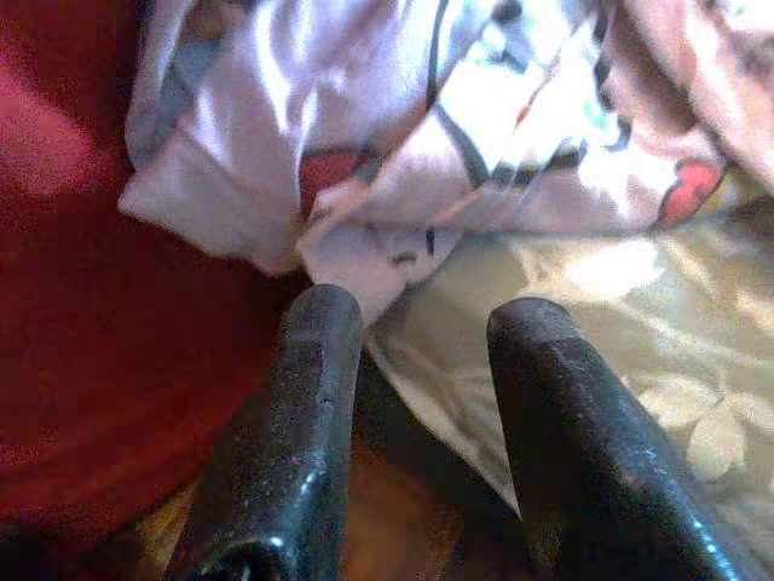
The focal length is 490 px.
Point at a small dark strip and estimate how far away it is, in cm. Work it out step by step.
Pixel: (472, 157)
Opposite edges: (448, 113), (482, 181)
Size in pixels = sqrt((482 - 448)^2 + (181 - 113)^2) = 76 px
Actual size: about 3.5 cm
Depth = focal length * actual size / size in pixels = 490 * 3.5 / 76 = 22.6 cm
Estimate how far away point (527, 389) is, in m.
0.081
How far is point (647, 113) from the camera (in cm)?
29.8
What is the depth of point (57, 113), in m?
0.222
